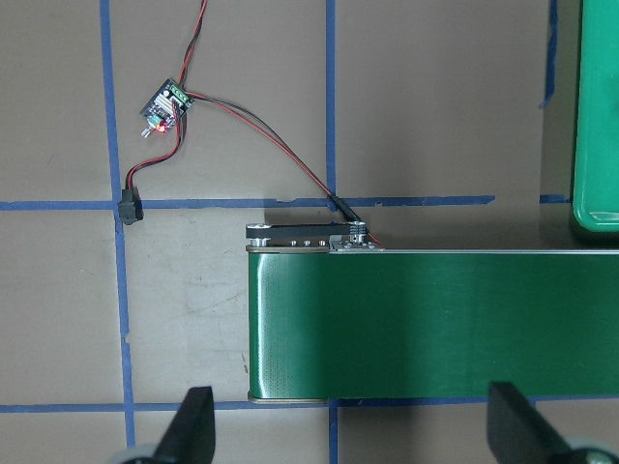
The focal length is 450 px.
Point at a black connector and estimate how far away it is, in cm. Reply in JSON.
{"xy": [130, 205], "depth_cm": 48.2}
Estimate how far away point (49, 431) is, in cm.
52.5
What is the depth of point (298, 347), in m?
0.444
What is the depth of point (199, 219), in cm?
50.1
